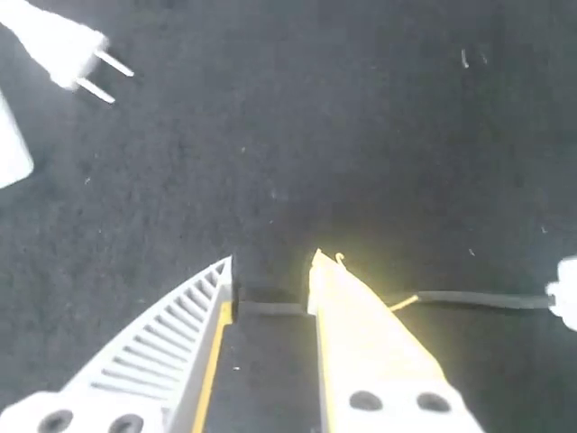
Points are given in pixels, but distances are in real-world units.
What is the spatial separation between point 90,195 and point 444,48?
15.2 cm

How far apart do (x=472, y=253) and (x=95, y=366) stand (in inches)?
5.62

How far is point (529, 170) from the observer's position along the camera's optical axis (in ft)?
0.551

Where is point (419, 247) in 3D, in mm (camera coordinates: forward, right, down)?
(165, 57, 15)

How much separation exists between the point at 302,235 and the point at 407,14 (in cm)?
9.9

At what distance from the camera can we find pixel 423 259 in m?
0.165

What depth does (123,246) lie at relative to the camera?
6.23 inches

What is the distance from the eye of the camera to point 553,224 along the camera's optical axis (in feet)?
0.550

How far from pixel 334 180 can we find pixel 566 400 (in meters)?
0.129

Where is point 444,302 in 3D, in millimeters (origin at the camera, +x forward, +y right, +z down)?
(164, 67, 37)

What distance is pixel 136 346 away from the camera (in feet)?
0.289

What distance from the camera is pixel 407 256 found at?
164 millimetres

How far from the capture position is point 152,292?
0.158 m

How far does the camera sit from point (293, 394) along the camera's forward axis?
160mm

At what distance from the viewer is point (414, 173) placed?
6.51 inches

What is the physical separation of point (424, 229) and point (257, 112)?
81 mm

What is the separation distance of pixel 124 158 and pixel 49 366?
83 mm

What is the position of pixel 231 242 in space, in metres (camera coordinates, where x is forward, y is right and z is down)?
(0.161, -0.018, 0.012)
